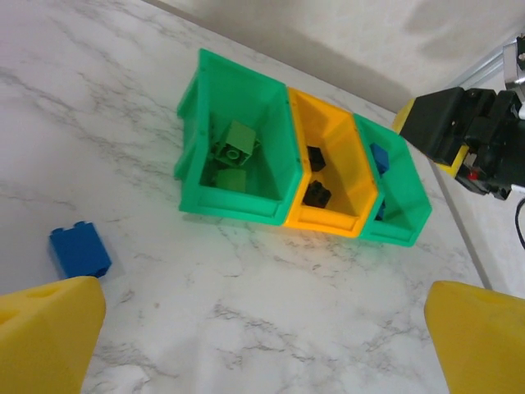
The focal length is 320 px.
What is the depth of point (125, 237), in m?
0.296
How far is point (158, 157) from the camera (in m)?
0.356
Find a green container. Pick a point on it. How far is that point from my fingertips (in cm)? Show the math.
Where the fingertips would meet: pixel (264, 295), depth ≈ 9.5 cm
Green container: pixel (225, 93), depth ≈ 39.9 cm
Ahead = object depth - fingertip depth = 39.9 - 9.5 = 30.4 cm
Right of the fingertips ≈ -4.6 cm
Down from the fingertips ≈ -15.6 cm
Distance = √(ahead² + right² + down²) = √(30.4² + (-4.6)² + (-15.6)²) = 34.5 cm
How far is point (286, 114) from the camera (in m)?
0.388
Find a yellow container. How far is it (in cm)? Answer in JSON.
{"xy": [325, 126], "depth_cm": 48.3}
